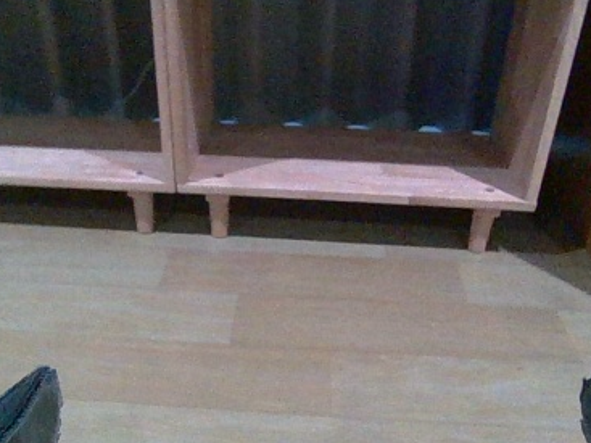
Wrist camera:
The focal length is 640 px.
Pick the farther one: the spot at (480, 115) or the spot at (432, 392).
(1) the spot at (480, 115)
(2) the spot at (432, 392)
=> 1
How much distance lies between the spot at (205, 126) and the spot at (480, 115), point to point?
(1) 57.0 cm
(2) 40.3 cm
=> 1
Which sits in front relative to the camera, the spot at (169, 49) or the spot at (205, 126)?
(1) the spot at (169, 49)
(2) the spot at (205, 126)
=> 1
I'm wondering how far the spot at (446, 181) is from the spot at (432, 392).
(1) 45.7 cm
(2) 23.3 cm
=> 1
